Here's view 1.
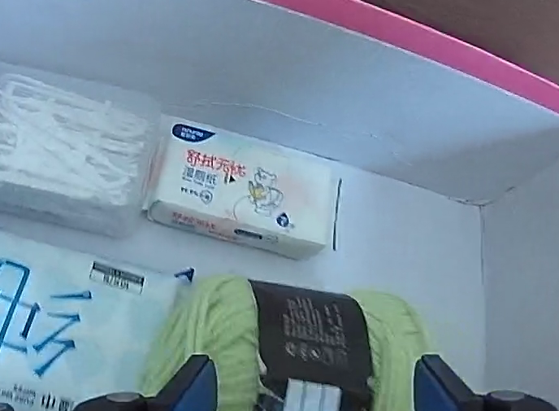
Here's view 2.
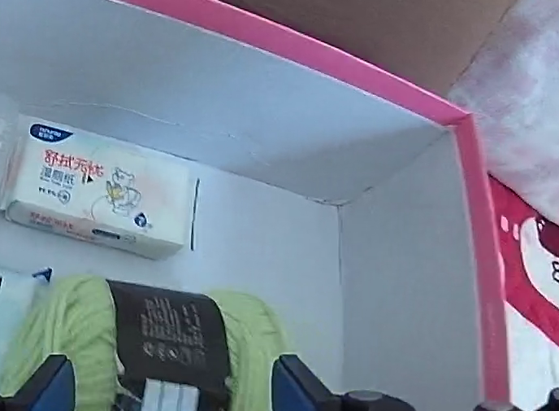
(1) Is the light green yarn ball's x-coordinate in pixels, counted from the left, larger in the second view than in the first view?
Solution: no
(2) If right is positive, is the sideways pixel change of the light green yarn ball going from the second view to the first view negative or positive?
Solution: positive
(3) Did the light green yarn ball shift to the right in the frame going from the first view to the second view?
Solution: no
